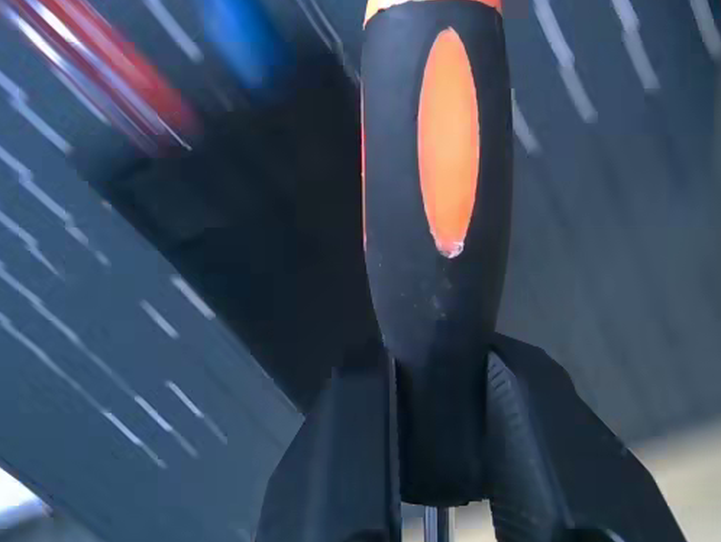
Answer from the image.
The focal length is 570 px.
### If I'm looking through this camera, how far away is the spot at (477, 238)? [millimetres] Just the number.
81

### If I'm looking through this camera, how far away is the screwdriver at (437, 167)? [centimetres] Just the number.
8.0

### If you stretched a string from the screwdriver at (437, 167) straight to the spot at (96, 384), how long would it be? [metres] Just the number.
0.281

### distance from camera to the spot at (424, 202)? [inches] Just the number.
3.1

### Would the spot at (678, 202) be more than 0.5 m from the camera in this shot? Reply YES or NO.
NO

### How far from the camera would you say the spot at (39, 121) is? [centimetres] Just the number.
22.7

